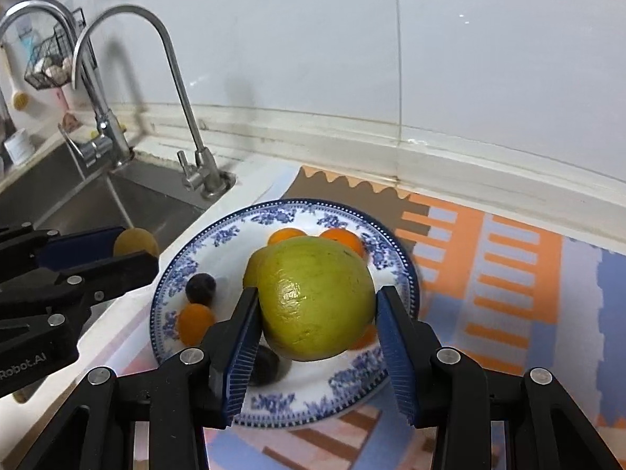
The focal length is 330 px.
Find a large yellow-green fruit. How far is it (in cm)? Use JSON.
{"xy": [315, 285], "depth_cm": 10.2}
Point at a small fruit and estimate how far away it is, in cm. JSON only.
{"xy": [195, 318], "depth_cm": 21.4}
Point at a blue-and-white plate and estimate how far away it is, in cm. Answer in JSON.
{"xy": [315, 390], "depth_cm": 18.4}
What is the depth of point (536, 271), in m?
0.234
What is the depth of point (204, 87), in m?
0.441
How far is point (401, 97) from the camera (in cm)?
31.0
